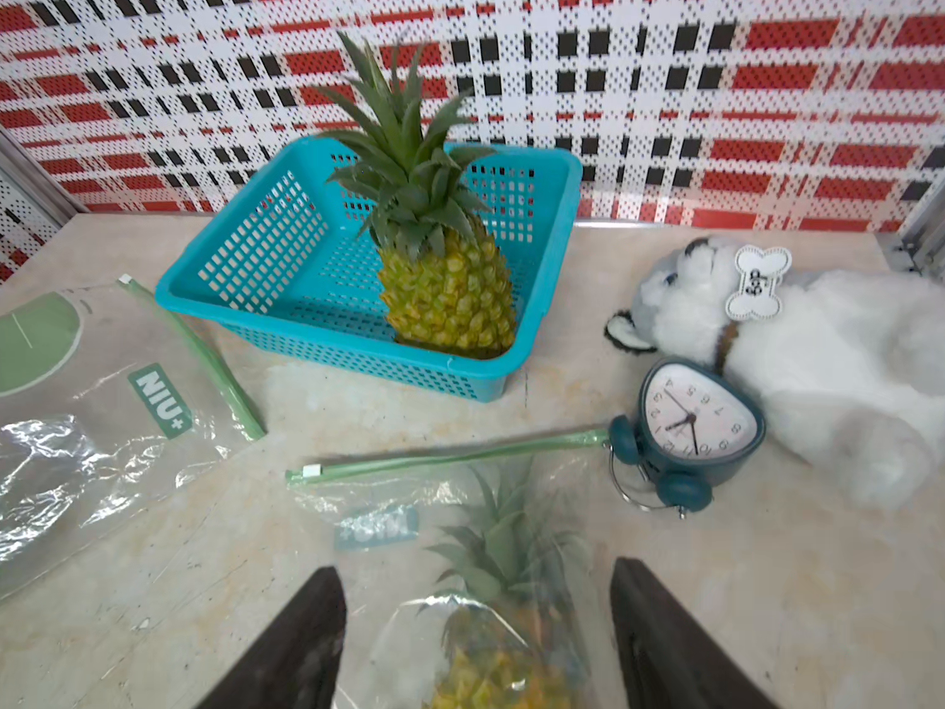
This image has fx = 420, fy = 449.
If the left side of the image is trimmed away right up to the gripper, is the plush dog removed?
no
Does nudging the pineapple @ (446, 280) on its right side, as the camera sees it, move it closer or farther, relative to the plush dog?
farther
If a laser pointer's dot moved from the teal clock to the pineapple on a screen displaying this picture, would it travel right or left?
left
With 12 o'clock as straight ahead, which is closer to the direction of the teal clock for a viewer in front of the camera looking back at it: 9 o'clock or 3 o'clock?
9 o'clock
